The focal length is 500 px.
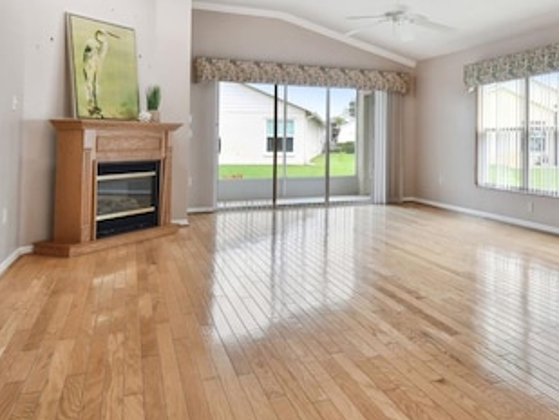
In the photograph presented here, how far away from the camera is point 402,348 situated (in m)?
2.71

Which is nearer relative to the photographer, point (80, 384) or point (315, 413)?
point (315, 413)

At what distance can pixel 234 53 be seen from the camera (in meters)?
7.72

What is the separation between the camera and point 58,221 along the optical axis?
5.40 meters

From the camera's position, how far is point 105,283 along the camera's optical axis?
431 cm

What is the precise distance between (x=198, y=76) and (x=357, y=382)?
19.8 feet

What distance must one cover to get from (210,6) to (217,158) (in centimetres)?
226

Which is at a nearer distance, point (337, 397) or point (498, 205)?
point (337, 397)

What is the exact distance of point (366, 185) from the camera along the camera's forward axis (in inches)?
354

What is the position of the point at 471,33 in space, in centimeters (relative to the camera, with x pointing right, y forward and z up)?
(271, 651, 250)

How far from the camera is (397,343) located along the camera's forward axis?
2789 mm

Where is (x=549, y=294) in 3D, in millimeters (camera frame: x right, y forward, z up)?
(1987, 3463, -632)

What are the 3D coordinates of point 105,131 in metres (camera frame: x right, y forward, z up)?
(-1.67, 5.48, 0.83)

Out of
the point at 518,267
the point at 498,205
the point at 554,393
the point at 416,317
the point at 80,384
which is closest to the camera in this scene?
the point at 554,393

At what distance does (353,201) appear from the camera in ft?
29.0

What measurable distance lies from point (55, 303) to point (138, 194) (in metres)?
2.38

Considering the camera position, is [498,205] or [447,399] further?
[498,205]

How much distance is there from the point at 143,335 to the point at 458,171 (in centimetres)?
597

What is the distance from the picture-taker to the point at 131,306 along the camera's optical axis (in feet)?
12.1

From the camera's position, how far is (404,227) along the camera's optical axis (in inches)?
253

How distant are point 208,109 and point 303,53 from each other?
1751mm

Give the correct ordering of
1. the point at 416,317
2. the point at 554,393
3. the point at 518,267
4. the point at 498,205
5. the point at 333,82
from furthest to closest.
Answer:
the point at 333,82 > the point at 498,205 > the point at 518,267 > the point at 416,317 > the point at 554,393

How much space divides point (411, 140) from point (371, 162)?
0.87 m
